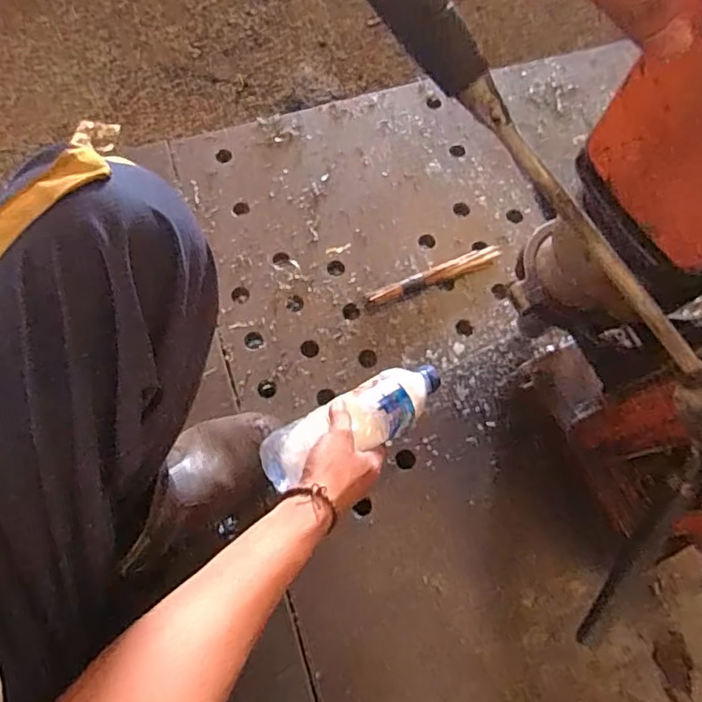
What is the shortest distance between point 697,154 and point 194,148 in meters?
0.693

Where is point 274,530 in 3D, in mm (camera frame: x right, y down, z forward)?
(-64, 146, 472)

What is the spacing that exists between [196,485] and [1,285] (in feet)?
1.229

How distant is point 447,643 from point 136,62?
186.4 centimetres

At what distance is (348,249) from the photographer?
0.801 meters

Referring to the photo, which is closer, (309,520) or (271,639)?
(309,520)

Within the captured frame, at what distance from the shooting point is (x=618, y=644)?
0.656 meters

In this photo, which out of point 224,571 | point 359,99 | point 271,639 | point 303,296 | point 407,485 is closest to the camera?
point 224,571

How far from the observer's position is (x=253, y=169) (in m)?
0.833

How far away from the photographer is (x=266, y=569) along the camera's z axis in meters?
0.444

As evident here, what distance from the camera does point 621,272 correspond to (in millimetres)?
362

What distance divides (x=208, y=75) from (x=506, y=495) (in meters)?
1.631

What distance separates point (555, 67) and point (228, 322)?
0.669m

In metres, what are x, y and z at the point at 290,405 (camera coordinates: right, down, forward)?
(-0.079, 0.068, 0.723)

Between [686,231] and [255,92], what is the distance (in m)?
1.618

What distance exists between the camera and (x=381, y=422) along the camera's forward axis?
23.59 inches

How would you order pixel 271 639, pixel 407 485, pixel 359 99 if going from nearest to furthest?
pixel 271 639
pixel 407 485
pixel 359 99

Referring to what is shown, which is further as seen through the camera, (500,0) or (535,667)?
(500,0)

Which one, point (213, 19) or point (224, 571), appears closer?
point (224, 571)

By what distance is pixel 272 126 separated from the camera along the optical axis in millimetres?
849

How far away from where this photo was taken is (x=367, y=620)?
0.667 metres

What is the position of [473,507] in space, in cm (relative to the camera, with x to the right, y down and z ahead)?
(14.5, 18.5, 69.7)

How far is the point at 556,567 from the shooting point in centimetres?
67.1
